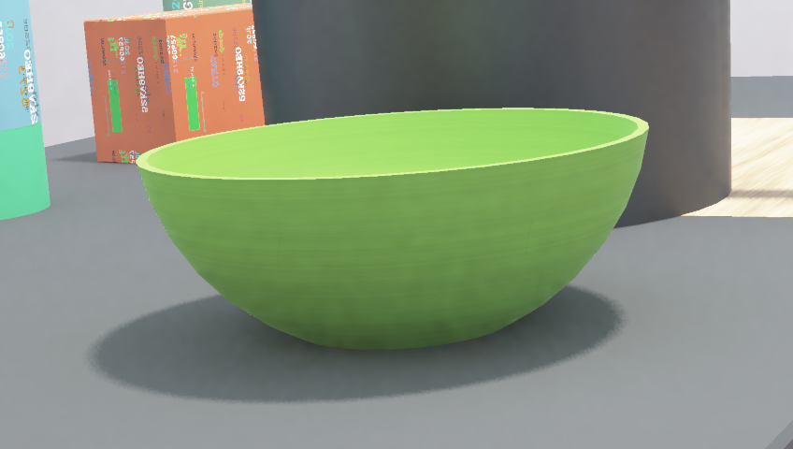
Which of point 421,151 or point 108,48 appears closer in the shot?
point 421,151

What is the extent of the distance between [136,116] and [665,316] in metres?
0.489

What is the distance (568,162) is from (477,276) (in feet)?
0.125

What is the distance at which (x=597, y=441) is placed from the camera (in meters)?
0.370

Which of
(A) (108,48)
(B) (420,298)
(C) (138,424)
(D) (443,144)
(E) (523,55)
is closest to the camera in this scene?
(C) (138,424)

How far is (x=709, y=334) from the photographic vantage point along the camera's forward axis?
0.458m

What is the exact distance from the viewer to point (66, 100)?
3.487 metres

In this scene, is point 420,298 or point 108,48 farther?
point 108,48

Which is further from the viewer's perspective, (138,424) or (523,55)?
(523,55)

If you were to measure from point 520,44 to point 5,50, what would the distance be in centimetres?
26.3

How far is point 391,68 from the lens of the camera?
0.615m

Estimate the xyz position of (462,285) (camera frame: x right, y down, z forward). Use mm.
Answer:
(17, 16, 437)

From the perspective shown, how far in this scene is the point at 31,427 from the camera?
0.413 meters

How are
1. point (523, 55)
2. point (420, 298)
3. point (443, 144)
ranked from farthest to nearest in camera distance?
point (523, 55)
point (443, 144)
point (420, 298)

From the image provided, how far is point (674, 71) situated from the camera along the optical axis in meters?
0.630

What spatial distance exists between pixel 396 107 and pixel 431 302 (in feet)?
0.620

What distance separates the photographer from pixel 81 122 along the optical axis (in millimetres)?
3495

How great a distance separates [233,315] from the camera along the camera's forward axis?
1.714ft

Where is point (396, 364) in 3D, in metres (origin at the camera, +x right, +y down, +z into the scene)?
(0.000, 0.038, 0.449)

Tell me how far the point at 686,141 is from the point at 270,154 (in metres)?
0.179

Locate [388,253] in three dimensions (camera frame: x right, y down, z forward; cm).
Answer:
(-0.2, 0.7, 42.5)

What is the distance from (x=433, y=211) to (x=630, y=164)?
0.224ft

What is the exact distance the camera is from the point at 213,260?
451 mm
